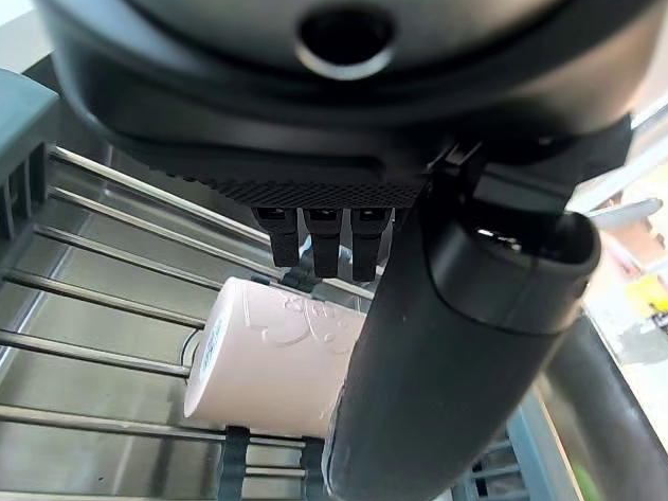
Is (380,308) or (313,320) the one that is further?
(313,320)

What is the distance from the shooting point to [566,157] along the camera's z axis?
5.2cm

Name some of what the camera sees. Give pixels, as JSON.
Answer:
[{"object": "cup", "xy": [269, 356]}]

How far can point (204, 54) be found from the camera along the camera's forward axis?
0.153 ft

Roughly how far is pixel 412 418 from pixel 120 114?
0.234 ft

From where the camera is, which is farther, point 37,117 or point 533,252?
point 37,117

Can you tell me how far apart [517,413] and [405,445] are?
0.728 ft

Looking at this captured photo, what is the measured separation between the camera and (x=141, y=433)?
0.576 ft

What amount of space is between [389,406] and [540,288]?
0.034 metres

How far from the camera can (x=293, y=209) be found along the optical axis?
129 mm

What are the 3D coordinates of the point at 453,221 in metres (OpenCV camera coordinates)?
(0.019, -0.004, 0.050)

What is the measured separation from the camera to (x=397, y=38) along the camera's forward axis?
0.044 metres

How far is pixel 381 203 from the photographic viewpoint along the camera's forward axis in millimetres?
84

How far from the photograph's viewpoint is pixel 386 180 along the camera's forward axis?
0.063 m

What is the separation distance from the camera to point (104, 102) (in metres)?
0.051

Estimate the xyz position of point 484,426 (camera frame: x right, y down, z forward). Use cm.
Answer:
(2.9, 3.4, 5.9)

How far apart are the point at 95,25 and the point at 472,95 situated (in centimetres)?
5.2
